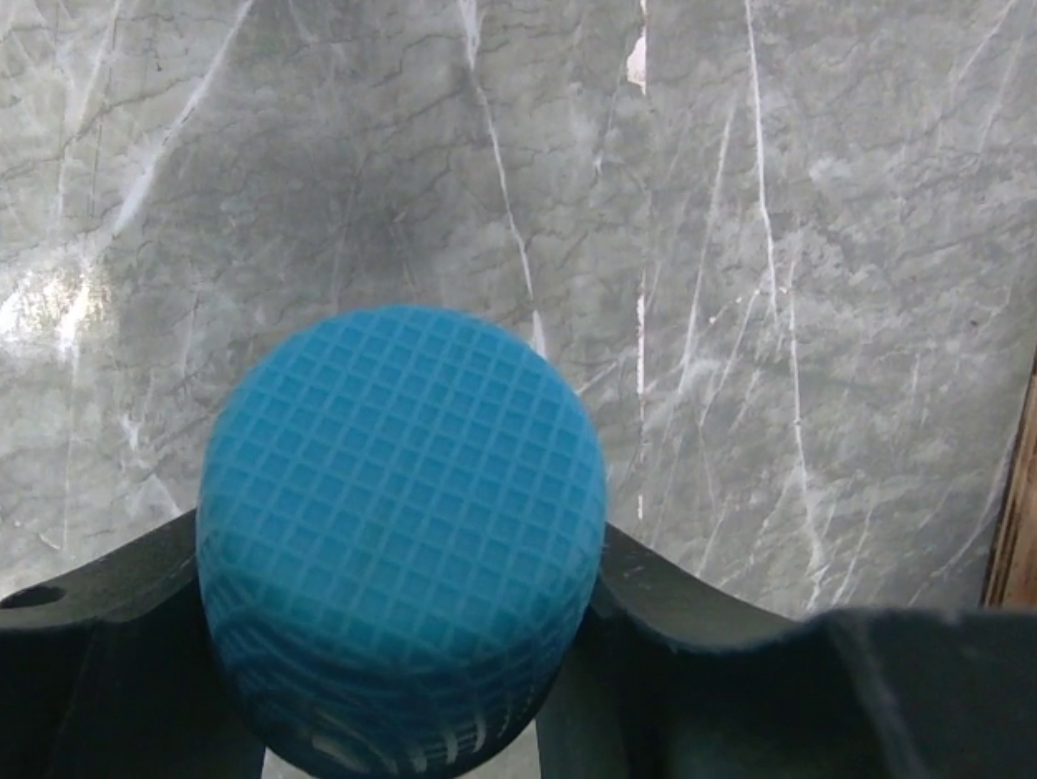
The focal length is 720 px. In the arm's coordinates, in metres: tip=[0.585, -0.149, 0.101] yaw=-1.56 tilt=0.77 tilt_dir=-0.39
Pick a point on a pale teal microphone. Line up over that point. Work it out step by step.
Pale teal microphone: at (404, 500)
Spot straight below the gripper: (330, 395)
Error right in the picture ≈ -0.021 m (measured parallel to the ground, though from here the point appears right of the landing spot)
Error up in the picture ≈ 0.016 m (measured parallel to the ground, though from here the point appears below the landing spot)
Picture right, in the arm's axes = (cos(yaw), sin(yaw)) = (cos(-1.56), sin(-1.56)) = (0.011, -1.000)
Picture up, in the arm's axes = (-sin(yaw), cos(yaw)) = (1.000, 0.011)
Move = error right × picture right + error up × picture up = -0.021 × (0.011, -1.000) + 0.016 × (1.000, 0.011) = (0.016, 0.021) m
New position = tip + move = (0.585, -0.149) + (0.016, 0.021) = (0.601, -0.128) m
Length of the move = √(0.016² + 0.021²) = 0.026 m
Already lined up (within 0.02 m)? 0.026 ≥ 0.02, so no
